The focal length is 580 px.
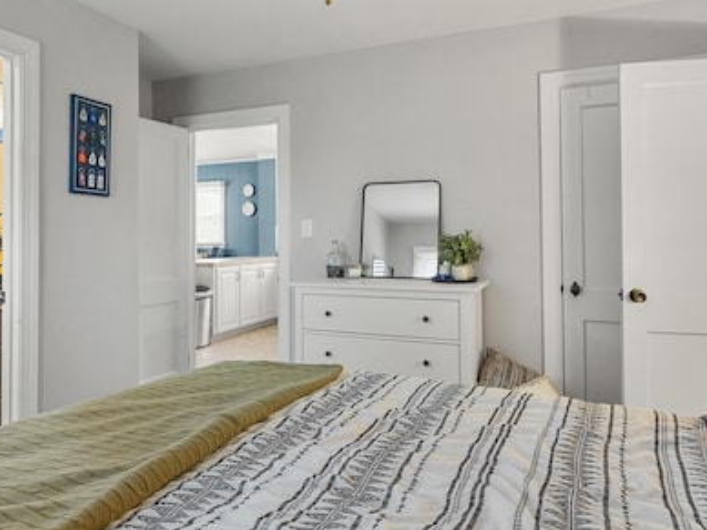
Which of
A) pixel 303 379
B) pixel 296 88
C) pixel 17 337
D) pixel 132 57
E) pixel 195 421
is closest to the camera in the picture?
pixel 195 421

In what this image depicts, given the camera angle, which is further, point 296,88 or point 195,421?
point 296,88

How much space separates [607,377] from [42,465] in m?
2.98

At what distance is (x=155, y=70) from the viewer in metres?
4.13

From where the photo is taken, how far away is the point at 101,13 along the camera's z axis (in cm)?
300

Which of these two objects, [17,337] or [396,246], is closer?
[17,337]

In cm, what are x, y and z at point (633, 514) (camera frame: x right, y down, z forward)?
(47, 42, 104)

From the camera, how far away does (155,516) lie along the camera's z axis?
1.00 meters

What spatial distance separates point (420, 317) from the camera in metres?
3.24

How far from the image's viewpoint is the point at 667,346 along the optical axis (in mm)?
2849

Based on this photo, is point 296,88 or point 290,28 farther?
point 296,88

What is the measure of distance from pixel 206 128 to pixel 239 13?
135 centimetres

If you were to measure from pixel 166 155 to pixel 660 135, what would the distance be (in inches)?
120

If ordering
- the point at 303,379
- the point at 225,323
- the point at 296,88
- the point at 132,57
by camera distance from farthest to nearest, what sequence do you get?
the point at 225,323, the point at 296,88, the point at 132,57, the point at 303,379

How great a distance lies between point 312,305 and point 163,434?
2171 mm

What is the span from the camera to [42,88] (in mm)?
2703

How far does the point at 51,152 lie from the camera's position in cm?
276

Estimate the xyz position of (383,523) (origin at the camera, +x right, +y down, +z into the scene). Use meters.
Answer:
(0.05, 0.42, 0.98)

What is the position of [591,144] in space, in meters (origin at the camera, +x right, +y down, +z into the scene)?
(1.33, -0.68, 3.27)

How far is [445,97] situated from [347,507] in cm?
299

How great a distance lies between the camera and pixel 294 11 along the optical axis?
309cm

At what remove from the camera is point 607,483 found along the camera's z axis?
1.16 meters

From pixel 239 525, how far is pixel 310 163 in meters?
3.21
